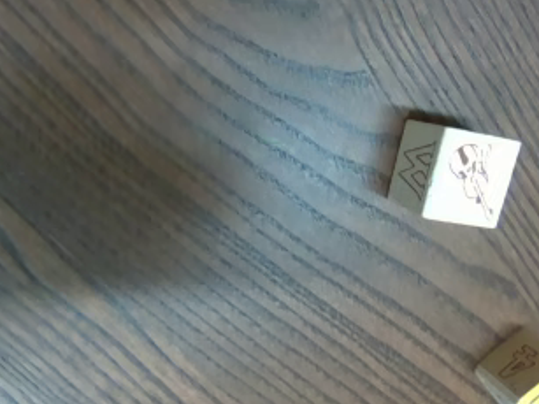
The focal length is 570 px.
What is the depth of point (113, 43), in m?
0.181
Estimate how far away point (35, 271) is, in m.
0.198
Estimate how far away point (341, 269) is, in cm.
22.4
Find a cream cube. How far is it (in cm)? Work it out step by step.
Position in the image: (452, 174)
Opposite edges: (396, 164), (508, 187)
Size in pixels = √((508 − 396)² + (187 − 164)²) = 114 px
Actual size ≈ 3.9 cm
Depth = focal length × actual size ÷ size in pixels = 570 × 3.9 ÷ 114 = 19.5 cm
